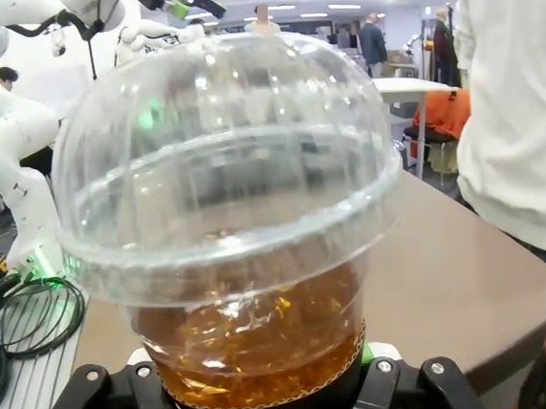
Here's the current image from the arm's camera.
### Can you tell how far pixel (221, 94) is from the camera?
72 mm

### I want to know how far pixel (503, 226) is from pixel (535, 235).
66 mm

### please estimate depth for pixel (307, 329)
78 mm

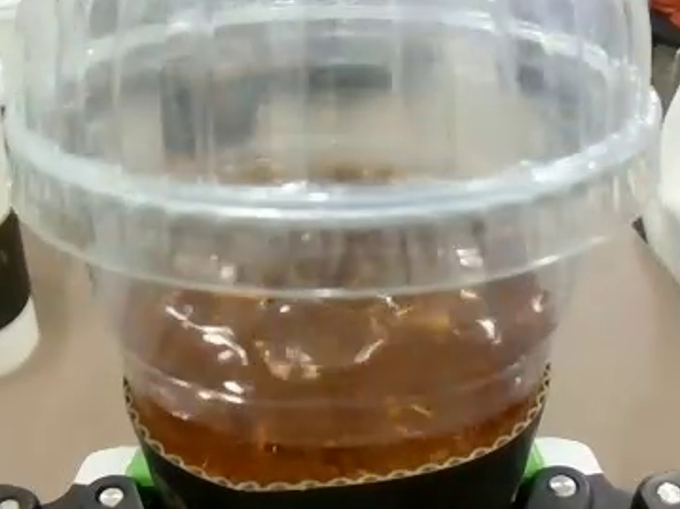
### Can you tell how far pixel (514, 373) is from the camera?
91 mm

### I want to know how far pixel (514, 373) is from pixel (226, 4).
60 mm

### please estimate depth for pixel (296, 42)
76 mm

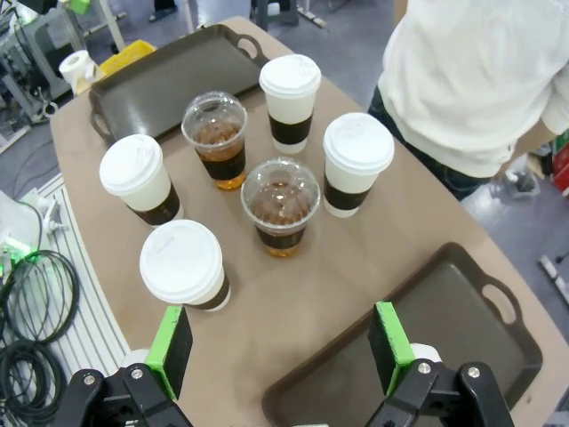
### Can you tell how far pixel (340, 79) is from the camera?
1910 mm

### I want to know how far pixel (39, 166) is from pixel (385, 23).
2846 mm

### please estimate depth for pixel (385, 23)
2254 mm

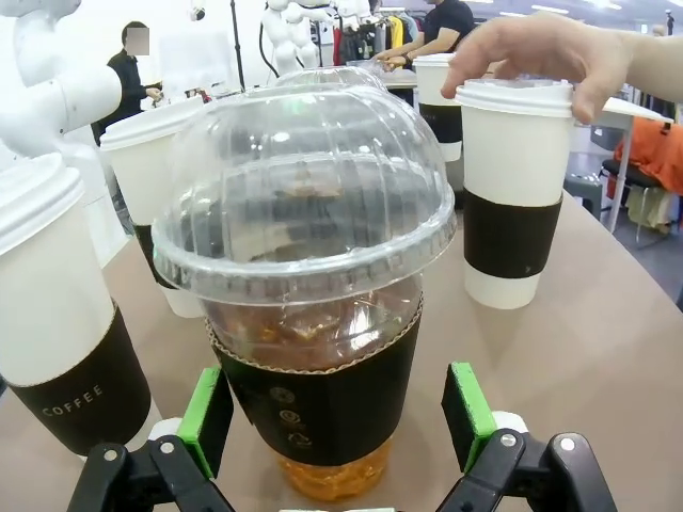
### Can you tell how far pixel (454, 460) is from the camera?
182 mm

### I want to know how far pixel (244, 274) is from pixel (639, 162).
2894 mm

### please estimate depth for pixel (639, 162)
2001 mm

